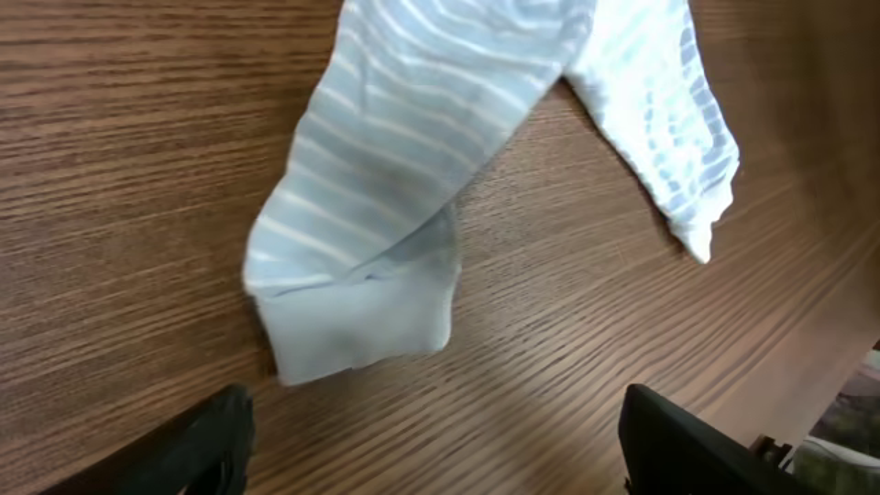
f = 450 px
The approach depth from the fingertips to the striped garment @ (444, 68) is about 11.3 cm.
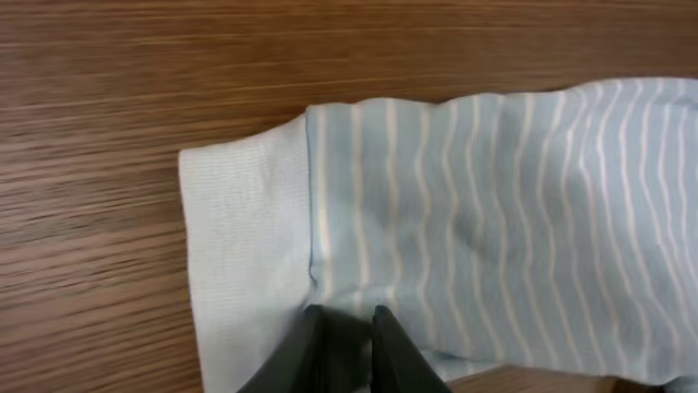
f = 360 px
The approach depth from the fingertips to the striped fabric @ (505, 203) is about 3.3 cm.
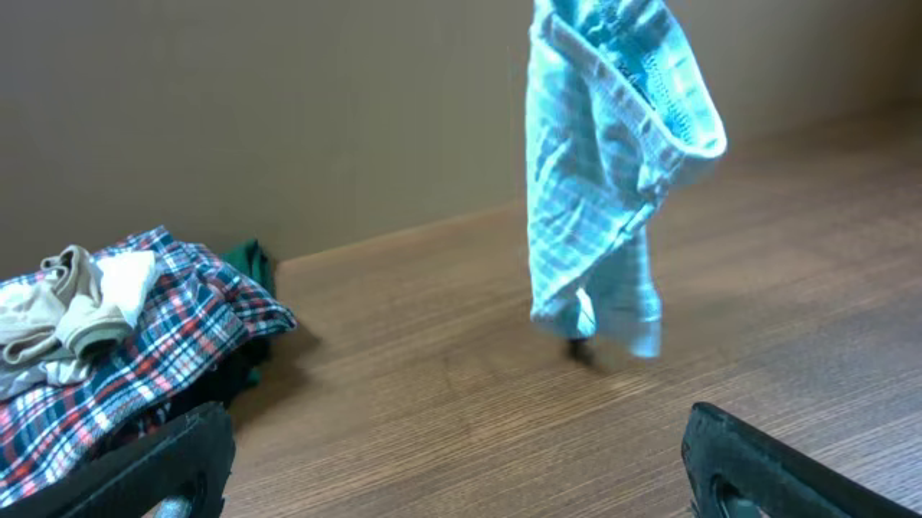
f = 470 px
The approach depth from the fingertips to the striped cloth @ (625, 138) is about 14.6 cm.
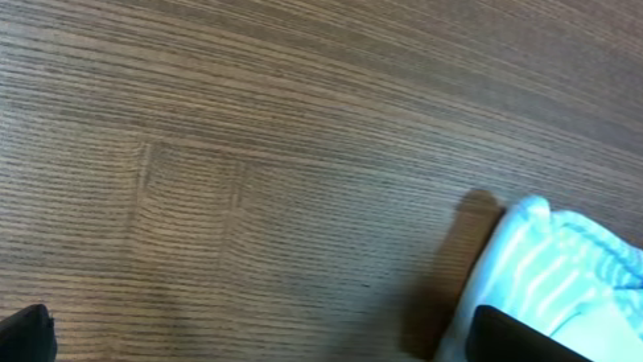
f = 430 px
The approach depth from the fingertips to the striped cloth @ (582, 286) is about 9.7 cm.
